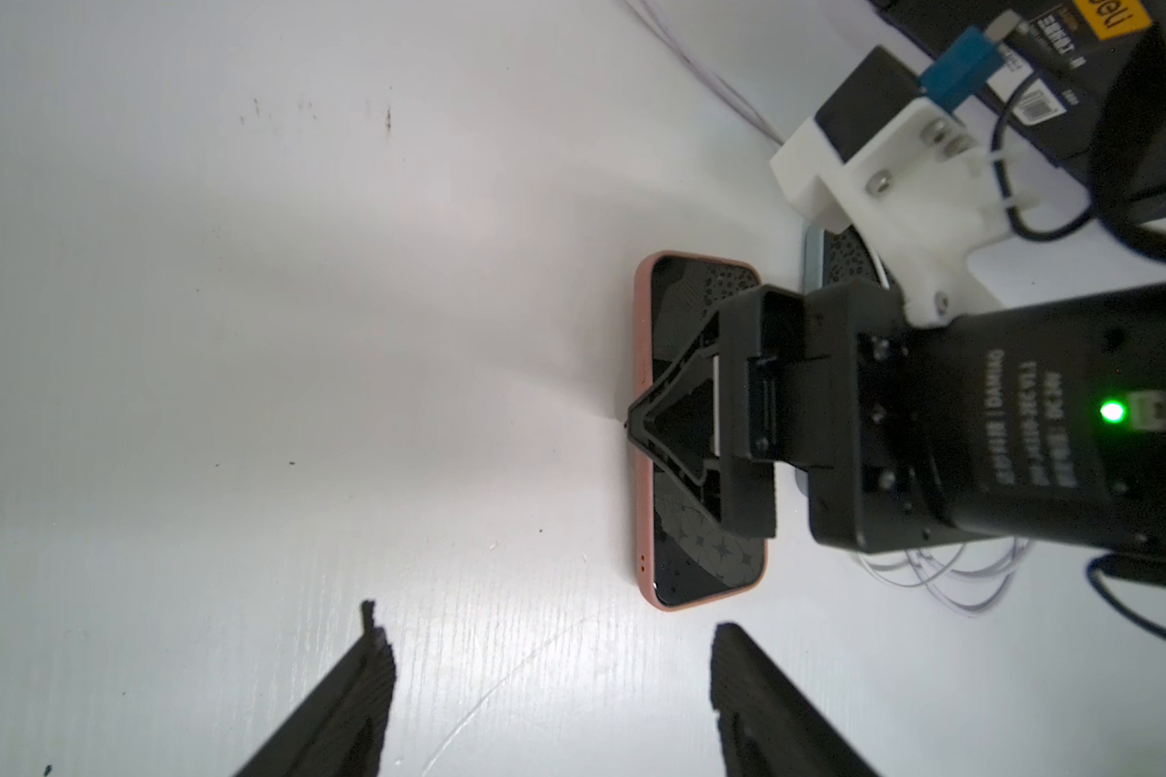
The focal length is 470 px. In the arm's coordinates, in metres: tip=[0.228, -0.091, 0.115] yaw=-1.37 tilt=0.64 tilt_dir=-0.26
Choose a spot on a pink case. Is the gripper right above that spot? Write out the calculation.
Pink case: pixel (695, 563)
Spot straight below the gripper: (477, 539)
Gap right in the image ≈ 0.098 m
Gap up in the image ≈ -0.015 m
Image right, in the arm's axes = (cos(yaw), sin(yaw)) = (cos(-1.37), sin(-1.37)) = (0.199, -0.980)
Image up, in the arm's axes = (-sin(yaw), cos(yaw)) = (0.980, 0.199)
Move = gap right × image right + gap up × image up = 0.098 × (0.199, -0.980) + (-0.015) × (0.980, 0.199) = (0.005, -0.099) m
Goal = tip + move = (0.228, -0.091) + (0.005, -0.099) = (0.233, -0.190) m
Distance to move = √(0.005² + (-0.099)²) = 0.099 m
Lined up (within 0.02 m)? 0.099 ≥ 0.02, so no
